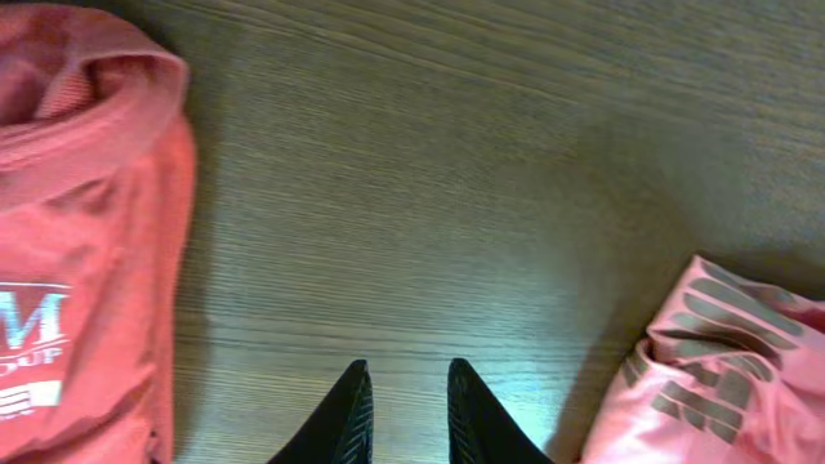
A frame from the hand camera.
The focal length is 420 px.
sideways offset the red cloth located at (96, 139) vs gripper
Use metres.
Something like 0.118 metres left.
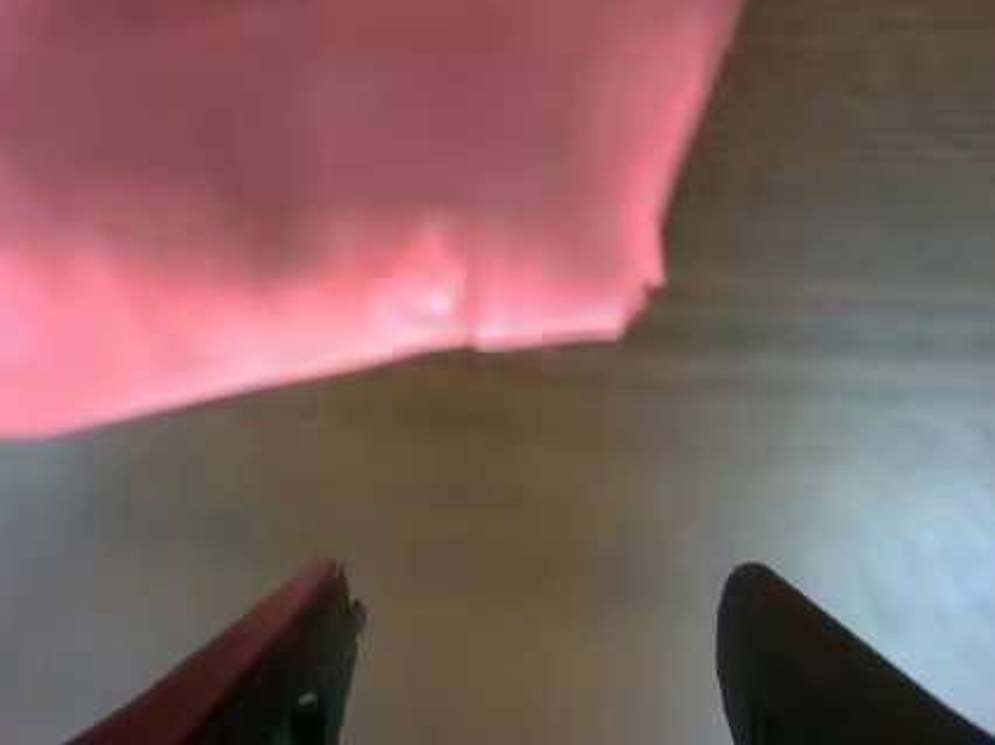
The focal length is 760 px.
sideways offset the red cloth located at (227, 148) vs gripper
Use metres.
Something like 0.064 metres left.
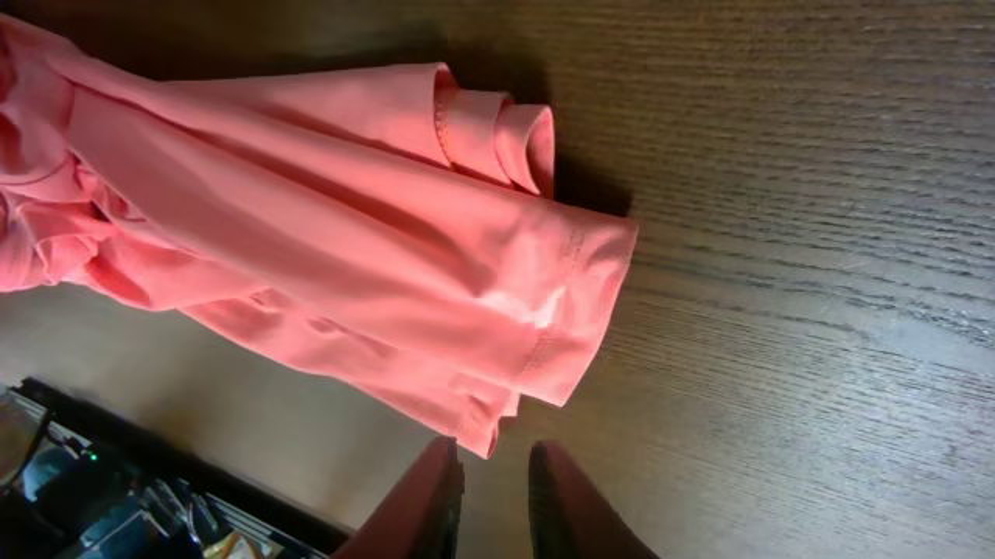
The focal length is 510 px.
sideways offset the pink shirt located at (316, 208) vs gripper
Use metres.
Something like 0.061 metres left.
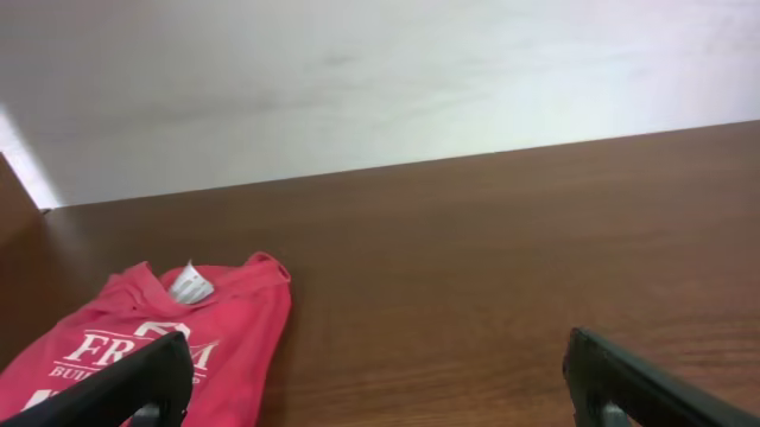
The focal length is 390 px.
sideways offset the red cloth located at (230, 325) vs gripper
Use metres.
Something like 0.119 metres left.
